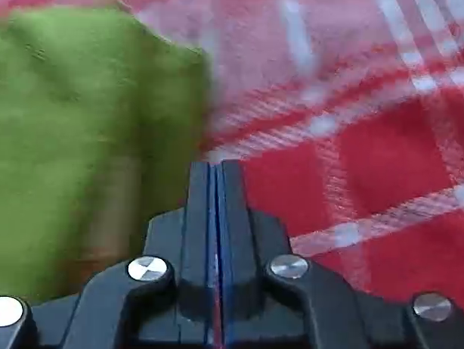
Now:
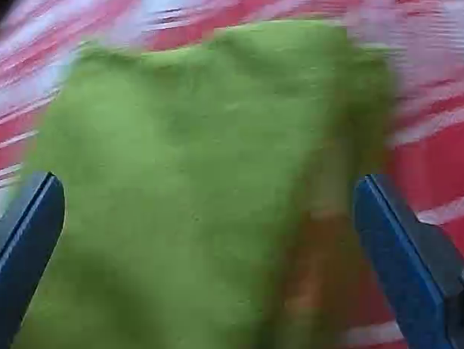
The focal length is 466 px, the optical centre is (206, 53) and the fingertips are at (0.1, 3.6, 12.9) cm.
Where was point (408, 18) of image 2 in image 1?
[231, 15]
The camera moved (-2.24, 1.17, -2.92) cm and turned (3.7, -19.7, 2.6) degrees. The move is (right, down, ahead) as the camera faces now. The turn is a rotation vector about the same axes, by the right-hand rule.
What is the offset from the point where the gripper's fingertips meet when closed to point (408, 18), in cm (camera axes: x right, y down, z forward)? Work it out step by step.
In image 1: (231, 15)
Lens distortion: too large to triangulate
Depth ≈ 21.6 cm
Right of the camera ≈ 10.0 cm
Down from the camera ≈ -1.7 cm
From the fingertips = (right, down, depth) − fingertips = (10.0, -1.7, 21.6) − (0.1, 3.6, 12.9) = (9.9, -5.3, 8.7) cm
Would the fingertips close on that exact spot? no
